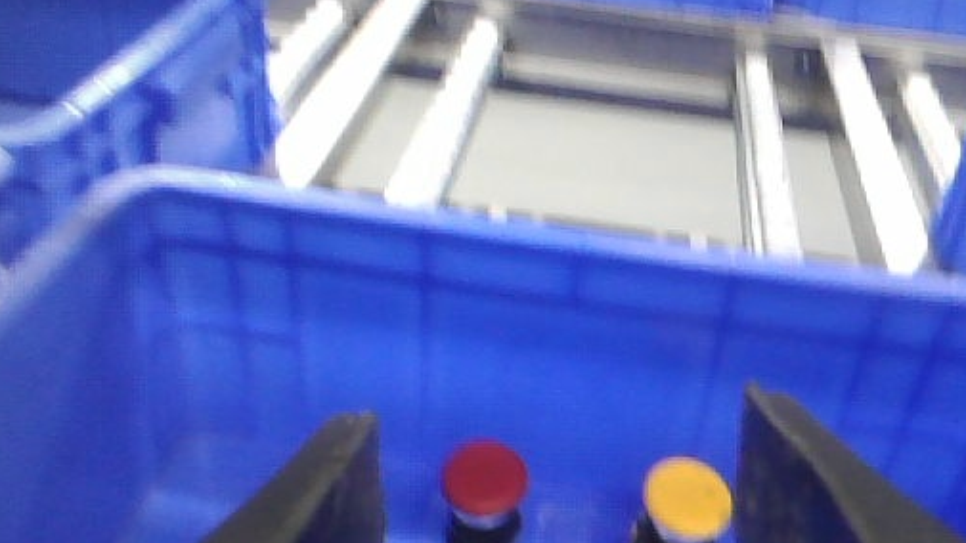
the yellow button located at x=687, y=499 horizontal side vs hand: right
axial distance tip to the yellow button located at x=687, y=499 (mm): 248
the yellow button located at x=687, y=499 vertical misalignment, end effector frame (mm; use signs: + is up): -192
